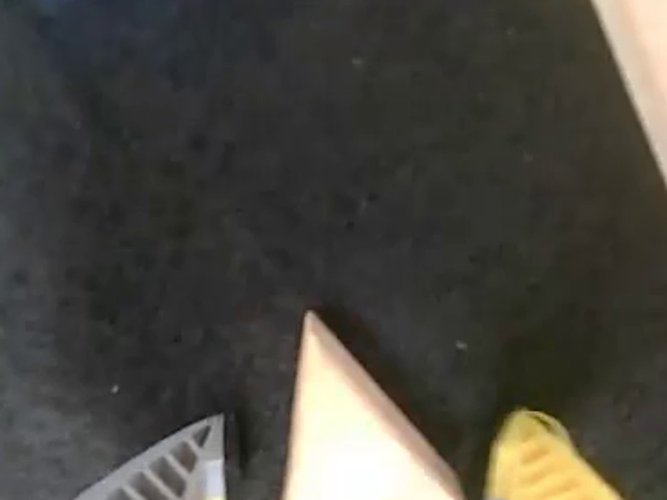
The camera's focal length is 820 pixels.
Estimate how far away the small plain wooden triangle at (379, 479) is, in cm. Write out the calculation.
Physical size ≈ 2.4 cm
Edge pixels: (287, 467), (463, 491)
Size in pixels = sqrt((463 - 287)^2 + (491 - 467)^2) = 178 px
Distance from the camera = focal length * physical size / size in pixels = 820 * 2.4 / 178 = 11.1 cm
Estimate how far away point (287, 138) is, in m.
0.10
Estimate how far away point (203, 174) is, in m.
0.10
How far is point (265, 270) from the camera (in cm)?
10.3
